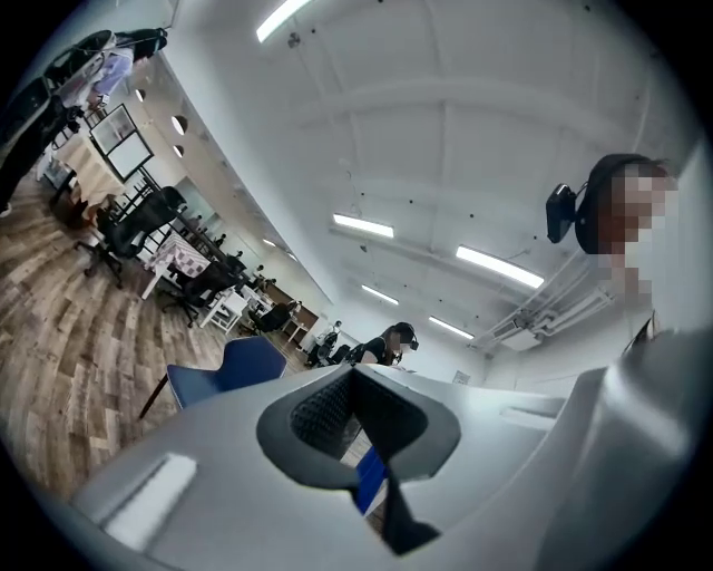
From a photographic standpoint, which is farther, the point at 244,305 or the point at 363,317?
the point at 363,317

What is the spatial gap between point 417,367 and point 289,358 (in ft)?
12.82

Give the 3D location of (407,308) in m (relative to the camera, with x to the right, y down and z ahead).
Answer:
(2.021, 1.023, 5.731)

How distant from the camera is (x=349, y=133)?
2.42 meters

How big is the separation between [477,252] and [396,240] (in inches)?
82.53

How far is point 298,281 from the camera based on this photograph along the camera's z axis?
7.25 metres

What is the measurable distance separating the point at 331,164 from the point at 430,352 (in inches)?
235.30

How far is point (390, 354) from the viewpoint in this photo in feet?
4.37

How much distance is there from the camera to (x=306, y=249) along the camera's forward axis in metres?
4.51

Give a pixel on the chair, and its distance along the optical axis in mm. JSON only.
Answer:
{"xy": [228, 369], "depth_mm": 867}

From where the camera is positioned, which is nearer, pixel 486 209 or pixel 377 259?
pixel 486 209

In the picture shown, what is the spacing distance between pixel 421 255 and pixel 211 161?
8180mm

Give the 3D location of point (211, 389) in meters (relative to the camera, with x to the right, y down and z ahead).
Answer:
(-0.800, 0.636, 0.694)

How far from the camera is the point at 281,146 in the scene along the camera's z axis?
9.167 ft

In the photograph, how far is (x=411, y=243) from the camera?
3.59 meters

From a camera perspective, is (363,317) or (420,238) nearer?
(420,238)

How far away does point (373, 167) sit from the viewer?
2.75 meters

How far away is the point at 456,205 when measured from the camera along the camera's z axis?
7.786 feet
